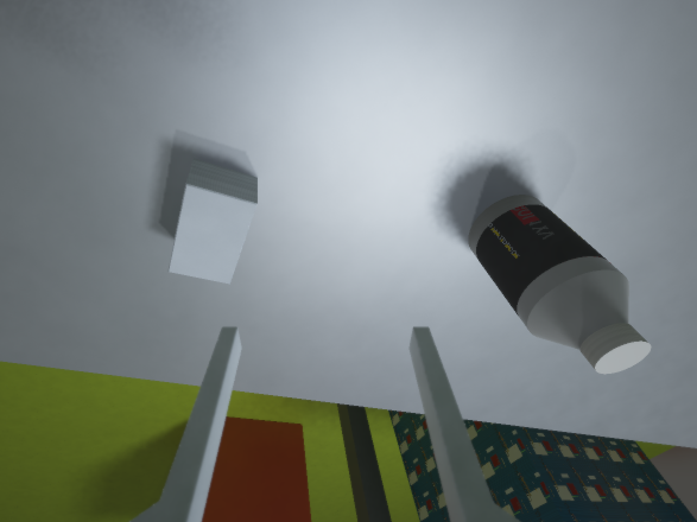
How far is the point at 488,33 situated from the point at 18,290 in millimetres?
368

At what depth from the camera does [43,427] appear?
6.229 ft

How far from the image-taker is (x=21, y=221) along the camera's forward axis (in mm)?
233

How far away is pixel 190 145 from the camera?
0.226 metres

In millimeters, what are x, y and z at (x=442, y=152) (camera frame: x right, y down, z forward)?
(63, -75, 264)

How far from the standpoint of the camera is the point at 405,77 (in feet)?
0.746

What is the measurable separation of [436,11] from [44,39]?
205mm

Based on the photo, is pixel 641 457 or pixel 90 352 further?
pixel 641 457

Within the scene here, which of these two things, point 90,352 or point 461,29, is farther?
point 90,352

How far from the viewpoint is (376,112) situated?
0.237 m

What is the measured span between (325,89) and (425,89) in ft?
0.203

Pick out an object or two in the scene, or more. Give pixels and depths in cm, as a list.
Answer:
- bottle [557, 282]: 23.5 cm
- block [213, 222]: 22.3 cm

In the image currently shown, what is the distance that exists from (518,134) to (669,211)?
0.180m

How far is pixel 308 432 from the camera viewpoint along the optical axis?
7.964ft

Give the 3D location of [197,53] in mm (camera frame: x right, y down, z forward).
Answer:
(-82, -112, 197)

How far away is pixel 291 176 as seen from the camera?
252mm

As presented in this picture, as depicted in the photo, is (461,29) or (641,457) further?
(641,457)

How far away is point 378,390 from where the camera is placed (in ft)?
1.471
